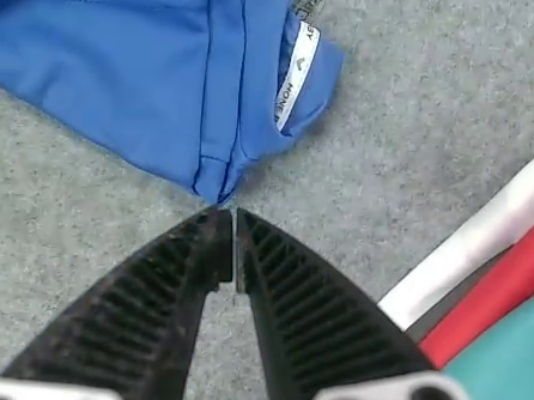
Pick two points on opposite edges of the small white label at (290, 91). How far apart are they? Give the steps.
Actual size ~ 5.0 cm
Endpoints: (278, 129), (311, 27)
Apparent size = sqrt((311 - 278)**2 + (129 - 27)**2) = 107 px
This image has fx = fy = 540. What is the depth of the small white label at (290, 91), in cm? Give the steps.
Distance from the camera = focal length * actual size / apparent size = 540 * 5.0 / 107 = 25.2 cm
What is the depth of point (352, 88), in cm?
27.3
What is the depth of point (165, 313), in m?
0.097
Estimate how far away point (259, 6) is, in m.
0.247
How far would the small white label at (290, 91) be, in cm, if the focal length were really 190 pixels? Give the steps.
Distance from the camera = focal length * actual size / apparent size = 190 * 5.0 / 107 = 8.9 cm
